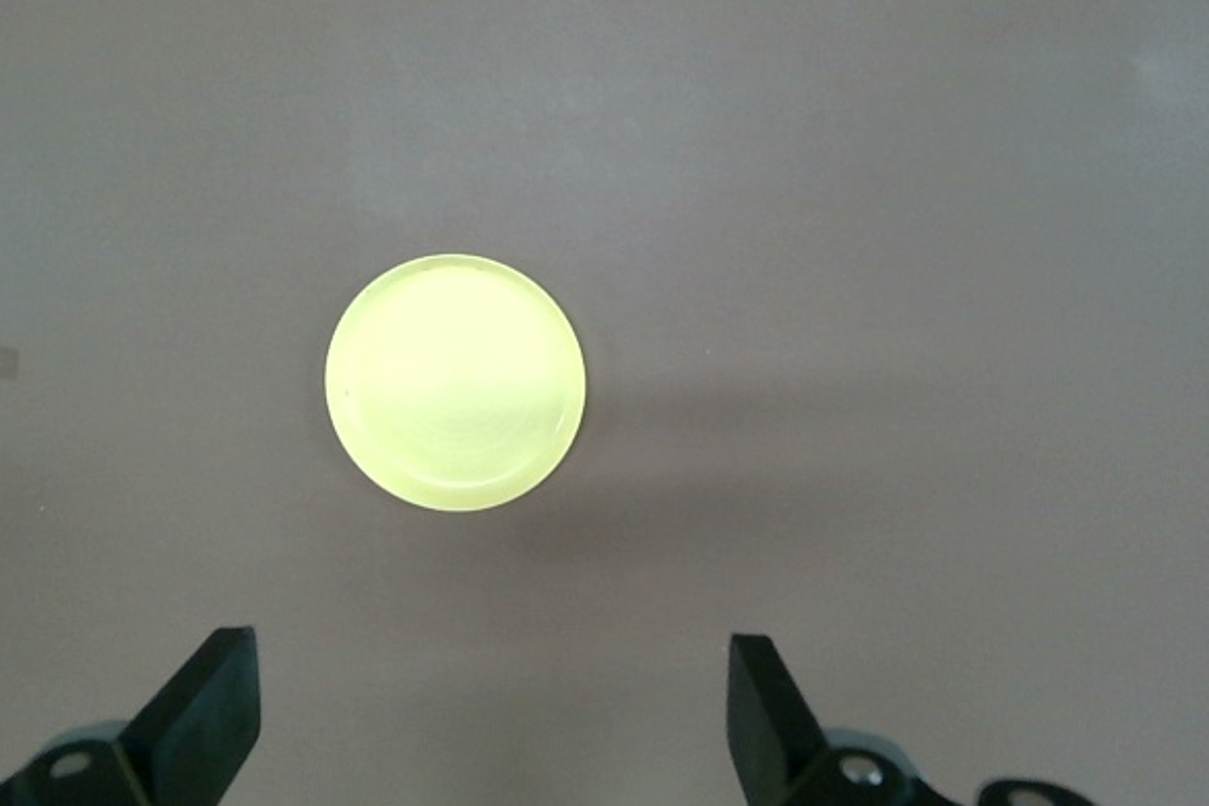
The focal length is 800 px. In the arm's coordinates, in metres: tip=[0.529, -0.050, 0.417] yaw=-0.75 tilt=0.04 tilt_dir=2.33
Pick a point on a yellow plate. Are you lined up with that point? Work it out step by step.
Yellow plate: at (453, 381)
Spot straight below the gripper: (556, 376)
Offset right in the picture ≈ -0.074 m
Offset up in the picture ≈ -0.003 m
Picture right, in the arm's axes = (cos(yaw), sin(yaw)) = (cos(-0.75), sin(-0.75)) = (0.732, -0.682)
Picture up, in the arm's axes = (-sin(yaw), cos(yaw)) = (0.682, 0.732)
Move = offset right × picture right + offset up × picture up = -0.074 × (0.732, -0.682) + (-0.003) × (0.682, 0.732) = (-0.056, 0.048) m
Goal = tip + move = (0.529, -0.050) + (-0.056, 0.048) = (0.473, -0.002) m
Length of the move = √((-0.056)² + 0.048²) = 0.074 m
Lined up (within 0.02 m)? 0.074 ≥ 0.02, so no
